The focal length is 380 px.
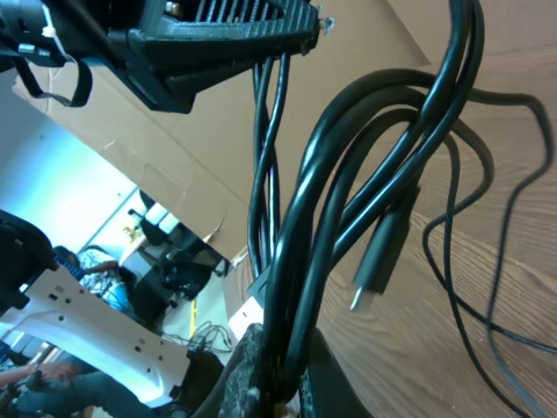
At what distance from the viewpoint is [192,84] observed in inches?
7.53

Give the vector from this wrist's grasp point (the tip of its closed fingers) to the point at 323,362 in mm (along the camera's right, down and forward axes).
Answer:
(4, -5, -23)

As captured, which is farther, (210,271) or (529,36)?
(210,271)

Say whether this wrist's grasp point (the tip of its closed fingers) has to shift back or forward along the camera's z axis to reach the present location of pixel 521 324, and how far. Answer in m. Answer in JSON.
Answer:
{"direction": "forward", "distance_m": 0.264}

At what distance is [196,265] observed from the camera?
3.556 meters

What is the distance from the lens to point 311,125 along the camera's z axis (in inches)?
40.05

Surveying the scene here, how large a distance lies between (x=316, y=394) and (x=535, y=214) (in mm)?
472

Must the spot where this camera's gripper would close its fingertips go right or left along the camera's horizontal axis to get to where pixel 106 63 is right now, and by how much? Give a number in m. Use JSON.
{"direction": "left", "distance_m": 0.086}

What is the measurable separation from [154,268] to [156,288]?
0.197 meters

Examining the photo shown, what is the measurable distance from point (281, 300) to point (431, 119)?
6.2cm

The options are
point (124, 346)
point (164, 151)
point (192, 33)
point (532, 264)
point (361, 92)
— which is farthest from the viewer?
point (164, 151)

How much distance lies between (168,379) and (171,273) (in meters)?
3.252

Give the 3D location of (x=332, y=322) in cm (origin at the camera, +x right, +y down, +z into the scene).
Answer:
(8.4, 17.6, 58.3)

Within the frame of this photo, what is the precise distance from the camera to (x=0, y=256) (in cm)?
37.2

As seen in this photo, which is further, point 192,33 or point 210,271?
point 210,271

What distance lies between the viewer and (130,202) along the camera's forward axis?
3.751 m

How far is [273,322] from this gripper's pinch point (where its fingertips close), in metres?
0.012

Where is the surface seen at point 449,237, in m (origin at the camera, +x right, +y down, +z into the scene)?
(0.226, 0.037, 0.486)

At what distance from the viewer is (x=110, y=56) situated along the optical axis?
17.6 cm

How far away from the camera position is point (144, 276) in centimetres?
363.6

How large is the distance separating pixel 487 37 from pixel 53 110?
3.100ft

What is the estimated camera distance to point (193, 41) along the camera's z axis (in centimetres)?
16.3

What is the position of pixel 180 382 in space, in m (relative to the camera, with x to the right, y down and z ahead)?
(-0.116, 0.206, 0.452)

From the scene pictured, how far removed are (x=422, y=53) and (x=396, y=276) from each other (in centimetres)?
74.0

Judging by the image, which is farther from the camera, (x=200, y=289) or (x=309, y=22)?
(x=200, y=289)

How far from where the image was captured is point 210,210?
39.90 inches

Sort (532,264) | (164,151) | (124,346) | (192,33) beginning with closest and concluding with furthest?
(192,33), (532,264), (124,346), (164,151)
